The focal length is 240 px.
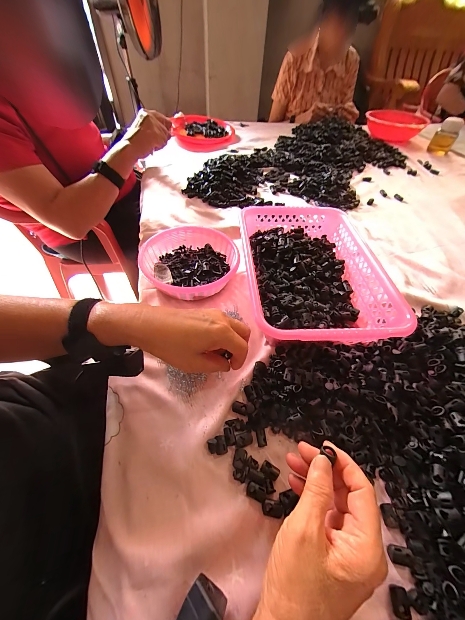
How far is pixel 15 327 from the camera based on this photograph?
249 mm

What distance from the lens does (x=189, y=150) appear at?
83.2 centimetres

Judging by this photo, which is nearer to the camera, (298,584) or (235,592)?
(298,584)

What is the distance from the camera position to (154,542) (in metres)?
0.226

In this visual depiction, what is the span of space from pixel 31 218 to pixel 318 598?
2.443 ft

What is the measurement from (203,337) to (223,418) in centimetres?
11.5

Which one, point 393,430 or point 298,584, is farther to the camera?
point 393,430

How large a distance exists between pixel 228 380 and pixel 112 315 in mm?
171

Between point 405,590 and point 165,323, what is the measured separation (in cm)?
32.5

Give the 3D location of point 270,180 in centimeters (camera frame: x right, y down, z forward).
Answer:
(11.3, -38.9, 72.1)

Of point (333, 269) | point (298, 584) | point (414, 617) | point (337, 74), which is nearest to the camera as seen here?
point (298, 584)

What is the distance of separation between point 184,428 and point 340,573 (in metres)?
0.187

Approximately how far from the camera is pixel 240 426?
29.4 cm

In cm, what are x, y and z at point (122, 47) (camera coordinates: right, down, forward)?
(-58.0, -138.7, 127.4)

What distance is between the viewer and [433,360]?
0.318 m

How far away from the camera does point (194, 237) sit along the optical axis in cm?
48.1

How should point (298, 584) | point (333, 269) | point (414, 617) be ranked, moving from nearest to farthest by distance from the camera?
point (298, 584) → point (414, 617) → point (333, 269)

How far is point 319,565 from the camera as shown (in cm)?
16.4

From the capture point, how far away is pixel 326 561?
0.165 m

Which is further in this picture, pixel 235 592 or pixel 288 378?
pixel 288 378

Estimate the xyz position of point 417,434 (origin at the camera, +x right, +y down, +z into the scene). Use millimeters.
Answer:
(210, 141, 273)

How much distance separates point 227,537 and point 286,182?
0.790 meters

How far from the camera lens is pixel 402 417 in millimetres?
293
